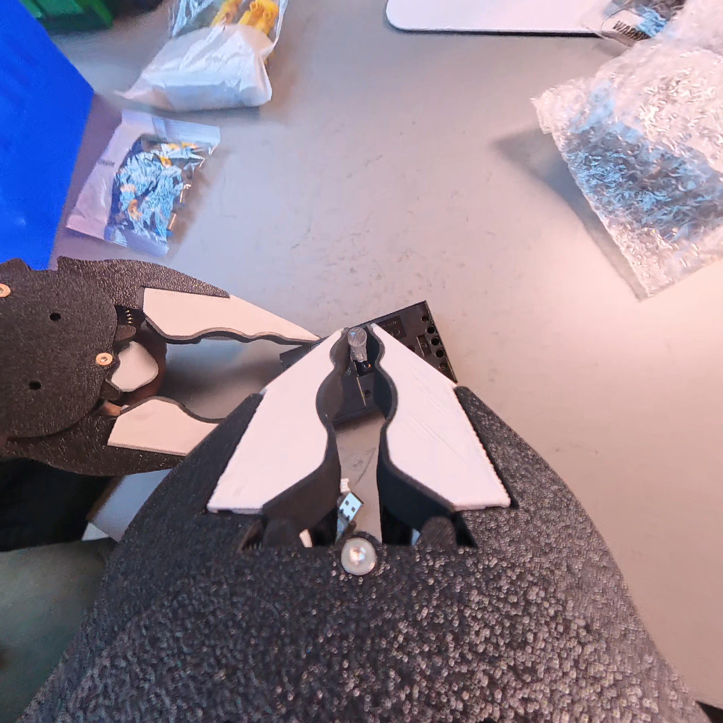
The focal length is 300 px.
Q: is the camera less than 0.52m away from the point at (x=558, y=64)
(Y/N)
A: Y
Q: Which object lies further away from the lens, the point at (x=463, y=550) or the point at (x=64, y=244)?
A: The point at (x=64, y=244)
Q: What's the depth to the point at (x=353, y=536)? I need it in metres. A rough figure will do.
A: 0.19m
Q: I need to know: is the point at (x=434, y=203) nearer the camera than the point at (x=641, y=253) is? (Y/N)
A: N
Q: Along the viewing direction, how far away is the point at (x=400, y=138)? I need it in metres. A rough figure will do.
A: 0.25m
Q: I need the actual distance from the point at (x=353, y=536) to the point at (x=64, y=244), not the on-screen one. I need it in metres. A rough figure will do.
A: 0.39m
